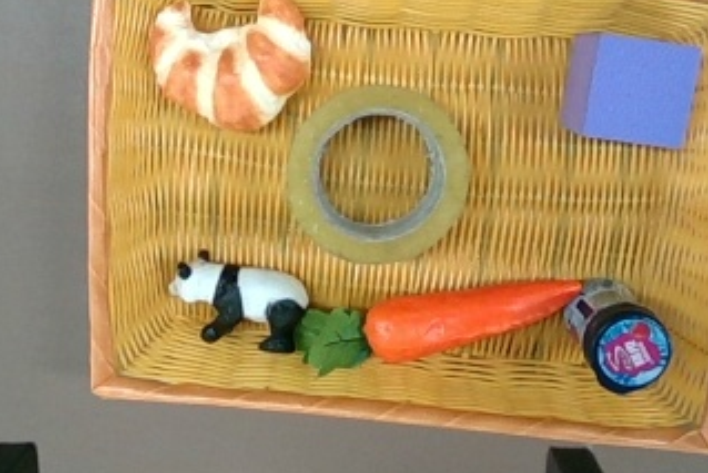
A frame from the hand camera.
<question>If you wanted to hide one of these under the other, which would go on top, the orange-yellow tray at 518,214 or the tape at 307,176?</question>
<answer>the orange-yellow tray</answer>
<question>To group a napkin with the orange-yellow tray at 518,214, which side of the photo, left or right, should it be placed on?</question>
<answer>right</answer>
